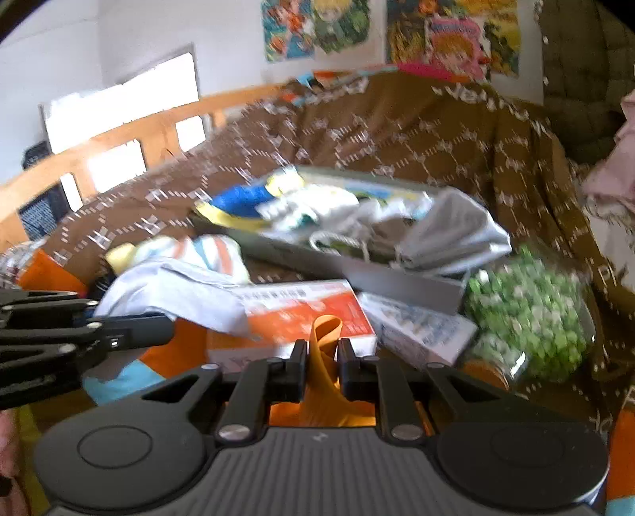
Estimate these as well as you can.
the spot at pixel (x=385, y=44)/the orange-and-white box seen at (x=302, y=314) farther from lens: spot at pixel (x=385, y=44)
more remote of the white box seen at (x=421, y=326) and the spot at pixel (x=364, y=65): spot at pixel (x=364, y=65)
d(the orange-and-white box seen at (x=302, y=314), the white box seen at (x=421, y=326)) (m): 0.10
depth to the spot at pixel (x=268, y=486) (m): 0.04
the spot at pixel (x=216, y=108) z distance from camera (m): 0.73
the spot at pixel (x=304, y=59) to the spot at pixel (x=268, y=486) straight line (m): 1.40
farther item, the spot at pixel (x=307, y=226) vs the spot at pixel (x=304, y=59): spot at pixel (x=304, y=59)
